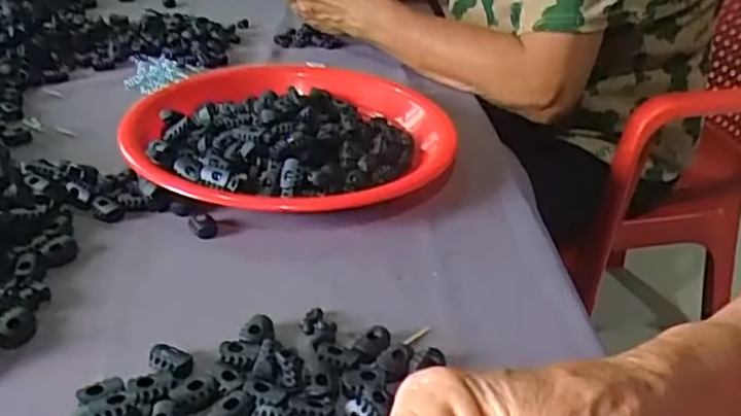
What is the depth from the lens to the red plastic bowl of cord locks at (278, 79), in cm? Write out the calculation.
Edge pixels: (116, 138), (457, 138)
True span across the view ≈ 27.7 cm
Span in the image = 457 - 116 = 341 px
Focal length ≈ 690 px
Depth = focal length × true span / span in the image = 690 × 27.7 / 341 = 56.0 cm
